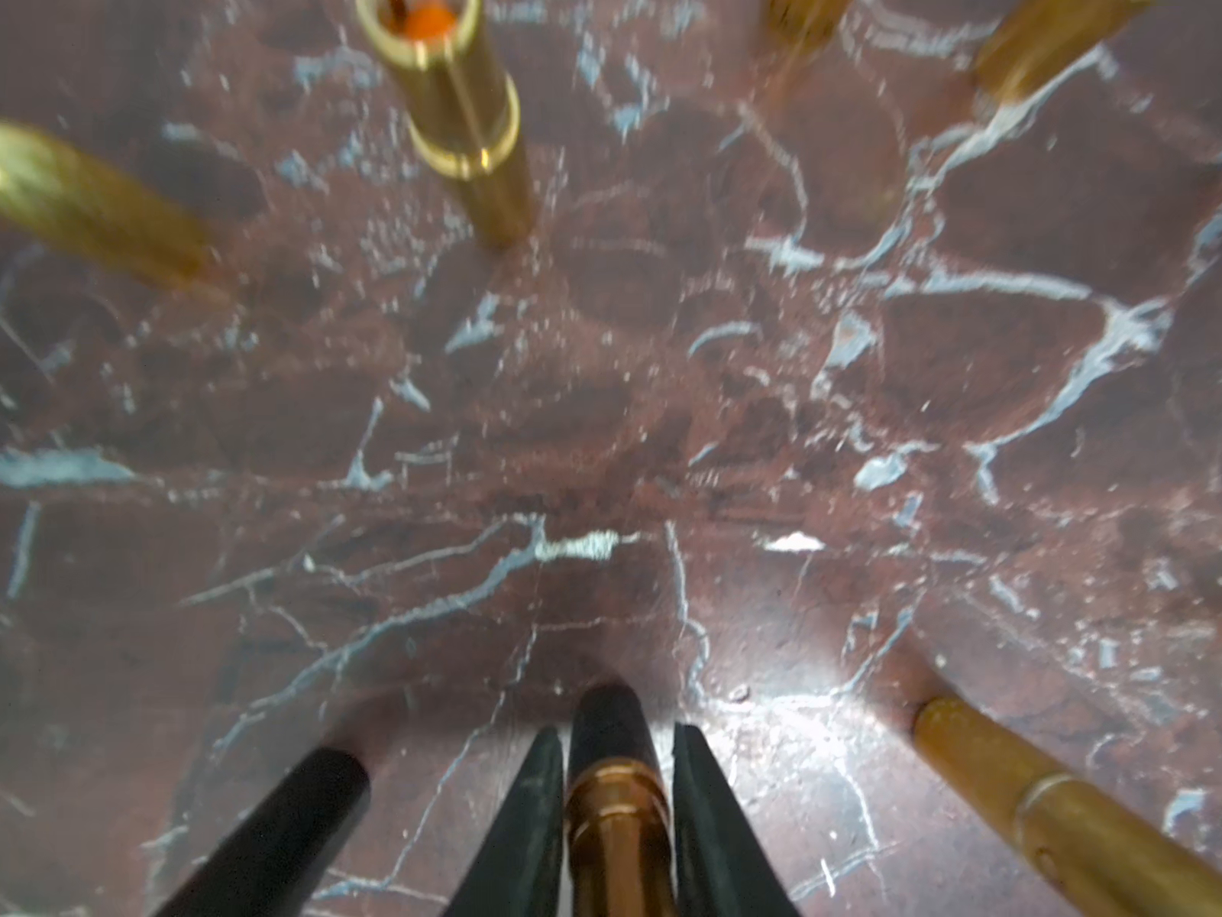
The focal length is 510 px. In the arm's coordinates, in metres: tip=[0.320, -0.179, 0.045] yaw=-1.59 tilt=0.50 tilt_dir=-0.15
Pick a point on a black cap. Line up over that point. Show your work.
Black cap: at (282, 826)
Going straight down, the gripper lands at: (618, 746)
Offset right in the image: about -0.067 m
Offset up in the image: about -0.018 m
Image right, in the arm's axes = (cos(yaw), sin(yaw)) = (cos(-1.59), sin(-1.59)) = (-0.019, -1.000)
Image up, in the arm's axes = (-sin(yaw), cos(yaw)) = (1.000, -0.019)
Move = offset right * image right + offset up * image up = -0.067 * (-0.019, -1.000) + (-0.018) * (1.000, -0.019) = (-0.017, 0.067) m
Target = tip + move = (0.320, -0.179) + (-0.017, 0.067) = (0.303, -0.112) m
Distance to move = sqrt((-0.017)^2 + 0.067^2) = 0.069 m
Lined up before the move (within 0.02 m)? 0.069 >= 0.02, so no
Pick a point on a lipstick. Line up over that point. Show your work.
Lipstick: at (619, 802)
Going straight down, the gripper lands at: (618, 746)
Offset right in the image: about -0.001 m
Offset up in the image: about -0.004 m
Image right, in the arm's axes = (cos(yaw), sin(yaw)) = (cos(-1.59), sin(-1.59)) = (-0.019, -1.000)
Image up, in the arm's axes = (-sin(yaw), cos(yaw)) = (1.000, -0.019)
Move = offset right * image right + offset up * image up = -0.001 * (-0.019, -1.000) + (-0.004) * (1.000, -0.019) = (-0.004, 0.001) m
Target = tip + move = (0.320, -0.179) + (-0.004, 0.001) = (0.316, -0.178) m
Distance to move = sqrt((-0.004)^2 + 0.001^2) = 0.004 m
Lined up before the move (within 0.02 m)? 0.004 < 0.02, so yes
